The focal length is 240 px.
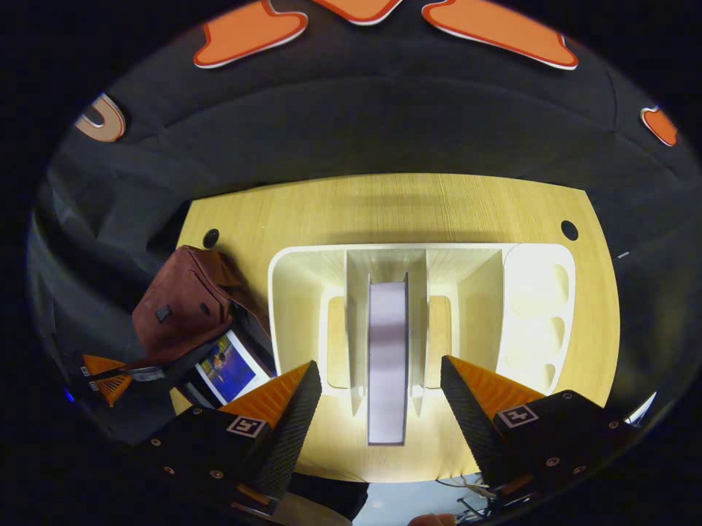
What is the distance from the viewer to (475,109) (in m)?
0.197

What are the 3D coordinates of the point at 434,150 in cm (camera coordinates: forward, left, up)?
(33.0, -13.4, 21.3)

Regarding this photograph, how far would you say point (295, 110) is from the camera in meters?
0.237

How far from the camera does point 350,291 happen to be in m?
0.258

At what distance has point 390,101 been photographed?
213 millimetres

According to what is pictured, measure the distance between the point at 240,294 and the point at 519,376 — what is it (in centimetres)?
45.7

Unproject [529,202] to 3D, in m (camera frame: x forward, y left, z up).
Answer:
(0.400, -0.399, 0.161)

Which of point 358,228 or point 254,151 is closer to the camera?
point 254,151

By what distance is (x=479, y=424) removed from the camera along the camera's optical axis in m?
0.063

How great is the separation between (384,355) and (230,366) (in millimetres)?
316

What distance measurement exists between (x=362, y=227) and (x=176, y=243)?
1.800 feet

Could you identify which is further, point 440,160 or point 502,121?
point 440,160

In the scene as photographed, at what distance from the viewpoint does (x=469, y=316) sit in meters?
0.307

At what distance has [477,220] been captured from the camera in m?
0.406

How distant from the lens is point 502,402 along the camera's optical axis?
0.226 feet

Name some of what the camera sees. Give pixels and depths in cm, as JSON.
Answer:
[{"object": "shelf", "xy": [280, 292], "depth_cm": 27.0}, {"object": "bag", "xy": [181, 310], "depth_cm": 34.0}]

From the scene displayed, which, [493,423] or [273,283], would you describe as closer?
[493,423]

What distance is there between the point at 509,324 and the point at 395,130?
0.317 m
